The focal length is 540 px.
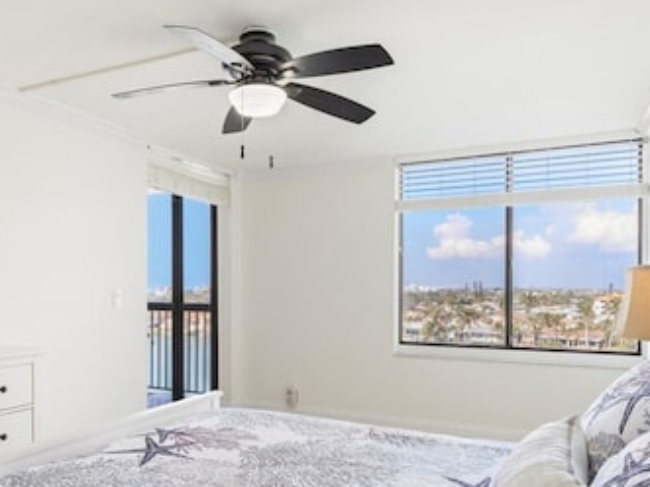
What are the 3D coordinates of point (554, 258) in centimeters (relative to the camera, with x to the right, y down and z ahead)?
(173, 13, 425)

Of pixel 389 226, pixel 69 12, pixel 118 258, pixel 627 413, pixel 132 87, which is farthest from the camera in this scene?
pixel 389 226

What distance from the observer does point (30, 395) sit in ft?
8.47

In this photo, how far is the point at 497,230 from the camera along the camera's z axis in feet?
14.6

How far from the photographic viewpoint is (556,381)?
404 cm

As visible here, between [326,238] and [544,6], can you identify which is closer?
[544,6]

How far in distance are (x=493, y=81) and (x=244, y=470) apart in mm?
2460

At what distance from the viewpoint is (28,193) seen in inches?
125

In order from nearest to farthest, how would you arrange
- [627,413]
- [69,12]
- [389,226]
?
1. [627,413]
2. [69,12]
3. [389,226]

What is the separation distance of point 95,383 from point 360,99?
8.34ft

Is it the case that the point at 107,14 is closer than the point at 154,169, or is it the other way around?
the point at 107,14

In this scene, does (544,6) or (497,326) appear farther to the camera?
(497,326)

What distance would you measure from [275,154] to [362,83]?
1587mm

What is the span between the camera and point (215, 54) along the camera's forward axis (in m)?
2.20

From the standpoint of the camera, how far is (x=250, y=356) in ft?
16.4

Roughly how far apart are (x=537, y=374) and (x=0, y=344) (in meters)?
3.65

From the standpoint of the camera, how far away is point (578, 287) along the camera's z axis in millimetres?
4158

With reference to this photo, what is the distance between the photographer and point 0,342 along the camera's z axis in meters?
2.91

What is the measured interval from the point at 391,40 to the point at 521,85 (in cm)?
98

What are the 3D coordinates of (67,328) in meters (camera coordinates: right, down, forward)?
(-1.68, 0.56, 3.35)

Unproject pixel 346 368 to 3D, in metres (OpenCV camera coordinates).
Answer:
(0.18, 1.10, 4.66)

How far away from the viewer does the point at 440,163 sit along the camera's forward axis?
15.2ft

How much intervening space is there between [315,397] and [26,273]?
8.68ft
